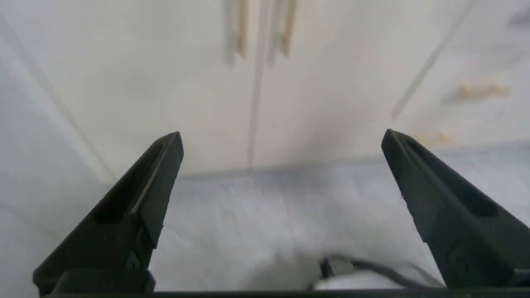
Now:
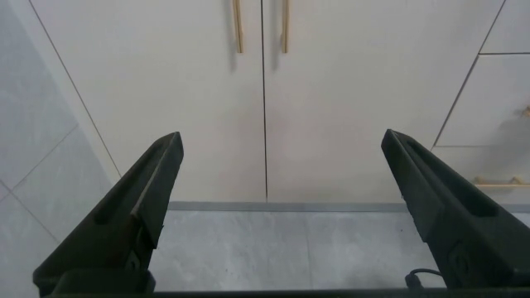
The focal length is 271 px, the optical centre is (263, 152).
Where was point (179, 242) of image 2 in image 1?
[169, 212]
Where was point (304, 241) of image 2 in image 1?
[281, 197]
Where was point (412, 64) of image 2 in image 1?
[388, 58]
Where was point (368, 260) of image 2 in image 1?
[333, 206]
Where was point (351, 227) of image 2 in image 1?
[318, 180]
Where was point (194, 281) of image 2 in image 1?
[192, 244]
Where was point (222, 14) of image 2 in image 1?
[224, 15]
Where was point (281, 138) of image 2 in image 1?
[268, 119]
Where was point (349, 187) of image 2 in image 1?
[320, 151]
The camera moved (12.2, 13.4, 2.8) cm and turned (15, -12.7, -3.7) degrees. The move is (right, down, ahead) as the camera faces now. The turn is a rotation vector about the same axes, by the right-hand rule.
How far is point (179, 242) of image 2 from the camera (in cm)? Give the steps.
In image 1: (169, 212)
Lens distortion: small
With the camera's turn undone = (169, 212) rotated by (-15, 12.7, 3.7) degrees = (221, 283)
Disparity in x = 221 - 179 = 42 px
Pixels from centre = 221 - 263 = -42 px
Depth = (focal length · move right - pixels from centre · move ahead) / disparity = (271 · 12.2 - (-42) · 2.8) / 42 = (3306.2 - (-117.6)) / 42 = 3423.8 / 42 = 81.5 cm
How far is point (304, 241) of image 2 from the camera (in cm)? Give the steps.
In image 1: (281, 197)
Lens distortion: small
With the camera's turn undone = (281, 197) rotated by (-15, 12.7, 3.7) degrees = (342, 282)
Disparity in y = 282 - 241 = 41 px
Pixels from centre = 282 - 152 = 130 px
Depth = (focal length · move down - pixels from centre · move ahead) / disparity = (271 · 13.4 - 130 · 2.8) / 41 = (3631.4 - 364) / 41 = 3267.4 / 41 = 79.7 cm
